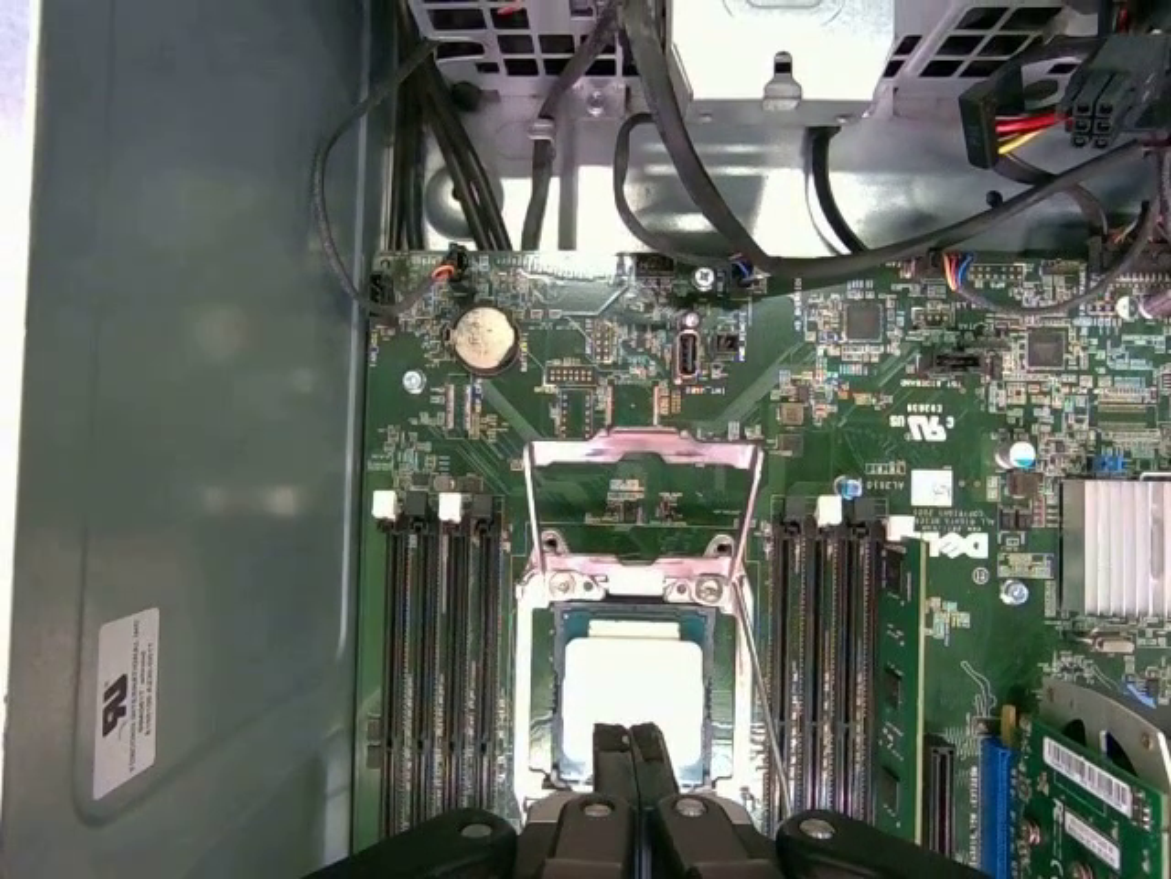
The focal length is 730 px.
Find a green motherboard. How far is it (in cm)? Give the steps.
Position in the image: (888, 398)
Endpoints: (361, 545), (1059, 574)
Size in the image = sqrt((1059 - 361)^2 + (574 - 545)^2) = 699 px
Real size ≈ 22.6 cm
Depth = focal length * real size / size in the image = 730 * 22.6 / 699 = 23.6 cm
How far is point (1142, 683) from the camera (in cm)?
22.6
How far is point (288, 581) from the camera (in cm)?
19.4
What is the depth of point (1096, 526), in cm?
21.9
